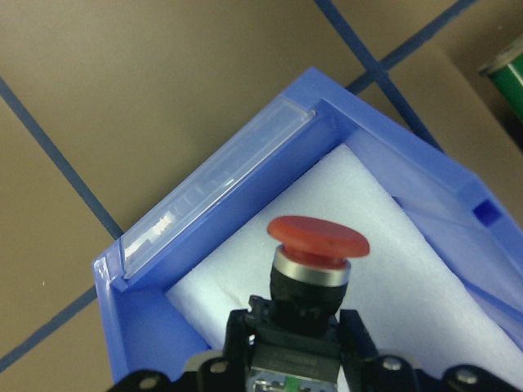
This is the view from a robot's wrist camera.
Along the camera's viewing axis, the red mushroom-capped button at 315,242 is 5.7 inches out.
In real life, the red mushroom-capped button at 315,242 is about 1.5 inches long.
